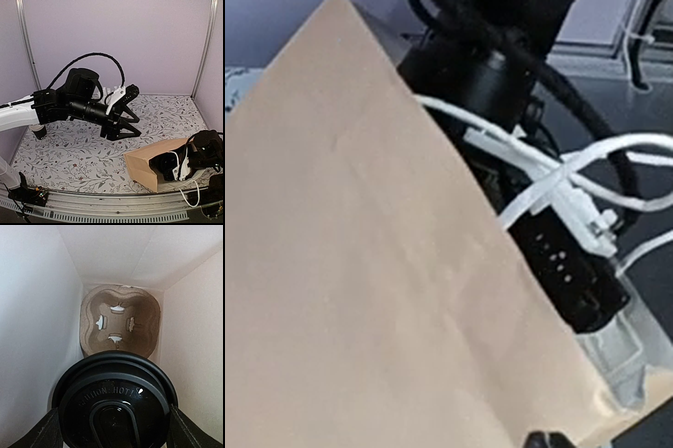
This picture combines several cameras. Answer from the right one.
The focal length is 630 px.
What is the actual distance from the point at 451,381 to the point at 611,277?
0.256ft

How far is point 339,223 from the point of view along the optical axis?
235 mm

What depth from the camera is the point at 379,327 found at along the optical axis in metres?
0.214

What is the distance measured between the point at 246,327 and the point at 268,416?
0.040m

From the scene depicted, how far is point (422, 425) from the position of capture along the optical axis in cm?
19.7

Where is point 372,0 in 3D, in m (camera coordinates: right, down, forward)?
(-0.080, -0.242, 0.646)

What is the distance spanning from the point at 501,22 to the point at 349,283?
0.119m

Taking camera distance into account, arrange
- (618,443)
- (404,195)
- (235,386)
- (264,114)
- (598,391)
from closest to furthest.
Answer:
(598,391)
(404,195)
(235,386)
(264,114)
(618,443)

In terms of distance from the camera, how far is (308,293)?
238 millimetres

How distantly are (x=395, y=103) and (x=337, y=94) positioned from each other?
0.032 meters

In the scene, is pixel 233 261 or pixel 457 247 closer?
pixel 457 247

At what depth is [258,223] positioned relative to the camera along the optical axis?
0.859 ft

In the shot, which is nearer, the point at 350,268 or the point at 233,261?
the point at 350,268

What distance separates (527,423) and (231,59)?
61.5 centimetres

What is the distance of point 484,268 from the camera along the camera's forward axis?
196 mm

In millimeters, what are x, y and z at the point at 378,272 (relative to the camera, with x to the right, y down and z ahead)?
(-25, 17, 219)

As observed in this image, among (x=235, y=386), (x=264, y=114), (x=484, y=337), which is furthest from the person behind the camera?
(x=264, y=114)

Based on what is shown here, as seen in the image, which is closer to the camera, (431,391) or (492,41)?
(431,391)

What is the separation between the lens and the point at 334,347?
0.734ft

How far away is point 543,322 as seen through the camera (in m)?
0.181

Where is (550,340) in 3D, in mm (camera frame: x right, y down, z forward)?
(30, 34, 179)

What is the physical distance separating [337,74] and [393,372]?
124 millimetres

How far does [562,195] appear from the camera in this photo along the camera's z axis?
241mm
